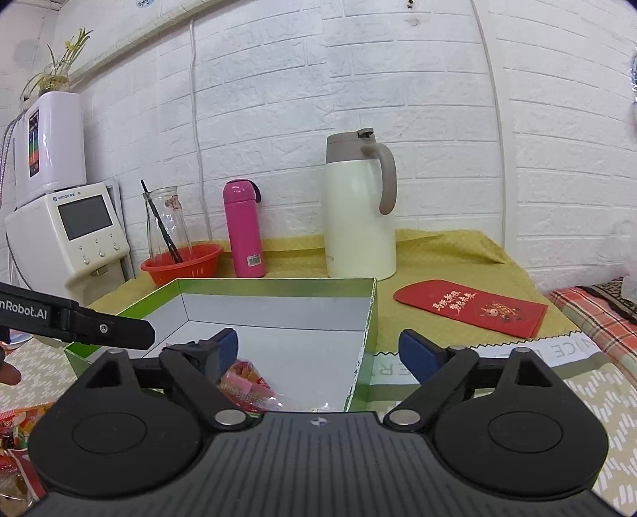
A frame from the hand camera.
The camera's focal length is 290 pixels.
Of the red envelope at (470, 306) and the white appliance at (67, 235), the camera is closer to the red envelope.
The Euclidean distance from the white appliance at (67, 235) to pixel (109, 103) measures 410 mm.
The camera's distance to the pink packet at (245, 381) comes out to 212 mm.
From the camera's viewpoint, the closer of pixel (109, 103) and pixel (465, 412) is pixel (465, 412).
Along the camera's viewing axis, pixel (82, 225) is 558 mm out.
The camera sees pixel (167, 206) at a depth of 535 mm.
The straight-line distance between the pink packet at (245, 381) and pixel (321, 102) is 531 mm.
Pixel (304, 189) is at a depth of 600 mm.
